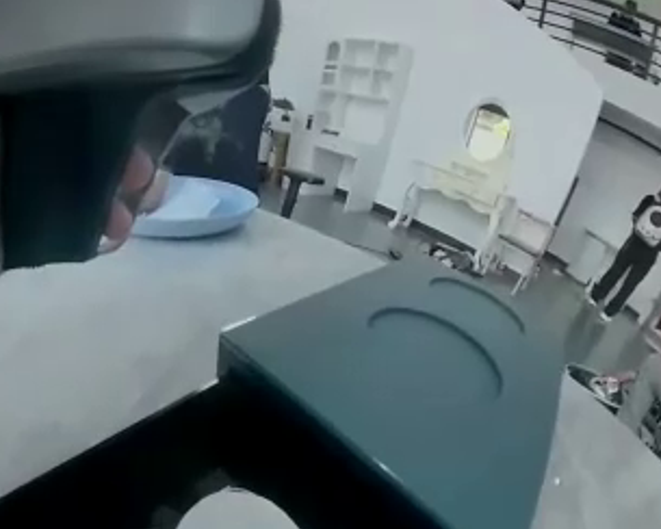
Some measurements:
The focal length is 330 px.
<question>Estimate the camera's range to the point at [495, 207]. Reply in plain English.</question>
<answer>3.1 meters or so.</answer>
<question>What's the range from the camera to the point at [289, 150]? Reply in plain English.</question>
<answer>Maybe 4.2 meters.</answer>
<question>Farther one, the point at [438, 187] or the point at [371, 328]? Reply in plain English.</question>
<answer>The farther one is the point at [438, 187].</answer>
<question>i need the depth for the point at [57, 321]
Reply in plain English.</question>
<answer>Its depth is about 0.2 meters.</answer>
